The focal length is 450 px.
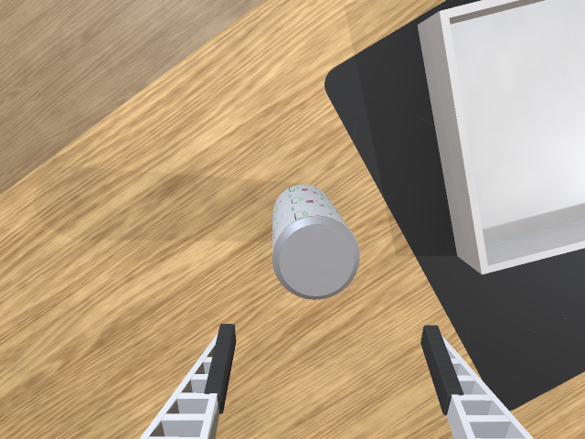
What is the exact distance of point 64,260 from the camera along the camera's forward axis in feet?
1.30

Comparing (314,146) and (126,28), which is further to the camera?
(126,28)

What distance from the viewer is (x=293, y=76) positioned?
36.9 centimetres

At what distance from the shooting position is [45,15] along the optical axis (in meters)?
1.21

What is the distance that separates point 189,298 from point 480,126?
11.75 inches

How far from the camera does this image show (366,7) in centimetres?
36.0

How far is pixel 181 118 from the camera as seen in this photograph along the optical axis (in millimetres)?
373

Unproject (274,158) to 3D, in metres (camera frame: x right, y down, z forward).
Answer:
(-0.015, -0.052, 0.384)

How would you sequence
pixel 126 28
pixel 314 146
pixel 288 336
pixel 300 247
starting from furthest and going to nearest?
pixel 126 28 > pixel 288 336 > pixel 314 146 > pixel 300 247

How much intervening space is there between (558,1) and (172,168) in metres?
0.35

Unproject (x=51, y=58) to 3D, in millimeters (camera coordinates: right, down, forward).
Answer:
(-653, -437, 1232)

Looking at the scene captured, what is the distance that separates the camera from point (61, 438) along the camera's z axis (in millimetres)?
436

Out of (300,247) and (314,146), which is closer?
(300,247)

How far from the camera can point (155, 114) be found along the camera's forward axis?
0.37 m

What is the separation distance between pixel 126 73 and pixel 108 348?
1.02 meters

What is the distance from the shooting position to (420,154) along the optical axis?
0.39 m

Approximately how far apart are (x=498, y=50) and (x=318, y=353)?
1.022 feet
